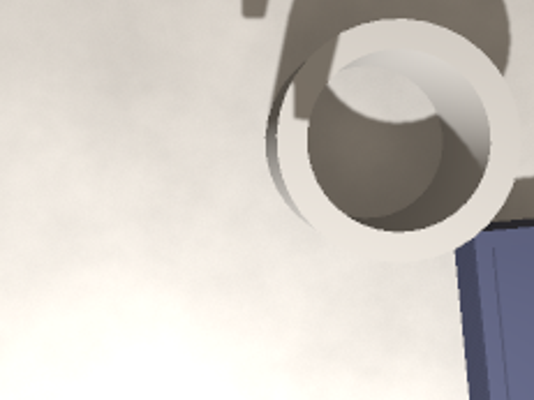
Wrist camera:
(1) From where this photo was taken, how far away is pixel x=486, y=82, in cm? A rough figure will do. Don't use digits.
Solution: twenty-four centimetres
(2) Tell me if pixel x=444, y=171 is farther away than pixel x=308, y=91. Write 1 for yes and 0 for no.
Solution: 1
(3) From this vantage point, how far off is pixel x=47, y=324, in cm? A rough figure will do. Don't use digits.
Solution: twenty-eight centimetres
